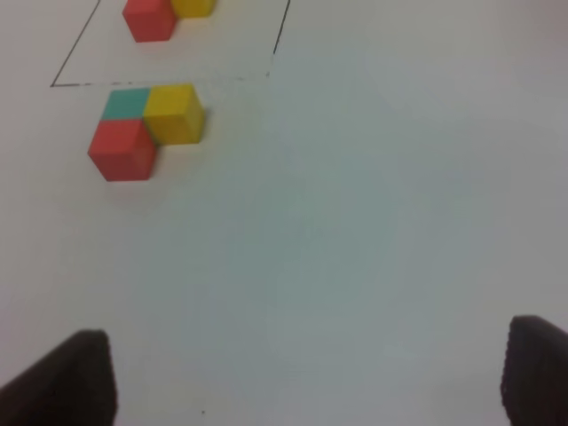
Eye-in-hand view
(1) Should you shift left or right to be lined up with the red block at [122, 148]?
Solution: left
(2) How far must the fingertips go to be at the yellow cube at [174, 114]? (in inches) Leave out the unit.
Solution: 15.8
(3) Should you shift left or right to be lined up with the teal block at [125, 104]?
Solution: left
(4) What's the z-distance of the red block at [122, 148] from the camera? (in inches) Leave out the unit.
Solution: 18.6
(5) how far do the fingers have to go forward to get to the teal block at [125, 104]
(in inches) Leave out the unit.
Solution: 16.2
